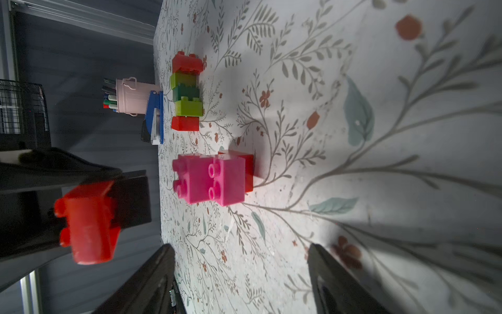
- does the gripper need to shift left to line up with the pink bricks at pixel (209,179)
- yes
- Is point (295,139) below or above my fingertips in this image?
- In the image, point (295,139) is above the fingertips.
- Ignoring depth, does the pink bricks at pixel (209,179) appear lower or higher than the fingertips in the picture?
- In the picture, the pink bricks at pixel (209,179) appears higher than the fingertips.
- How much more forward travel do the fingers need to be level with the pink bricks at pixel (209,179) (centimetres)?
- 4.9 cm along the approach axis.
